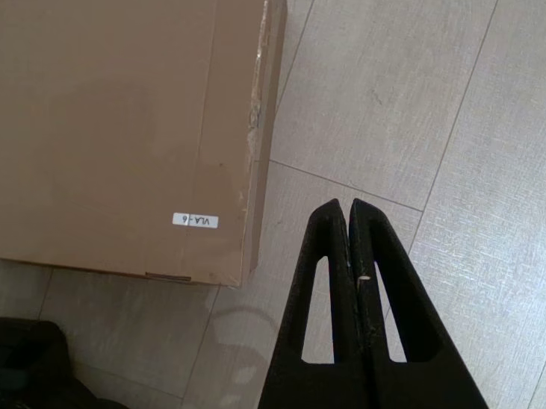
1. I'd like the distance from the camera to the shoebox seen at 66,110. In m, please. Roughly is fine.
Roughly 0.47 m.
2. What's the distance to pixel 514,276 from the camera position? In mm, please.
Roughly 620 mm.
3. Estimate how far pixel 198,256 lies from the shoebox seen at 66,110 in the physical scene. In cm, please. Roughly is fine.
Roughly 19 cm.
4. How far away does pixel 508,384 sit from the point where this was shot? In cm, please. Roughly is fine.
Roughly 62 cm.
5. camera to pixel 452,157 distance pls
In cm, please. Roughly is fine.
Roughly 62 cm.
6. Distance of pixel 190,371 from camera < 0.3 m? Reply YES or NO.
NO.
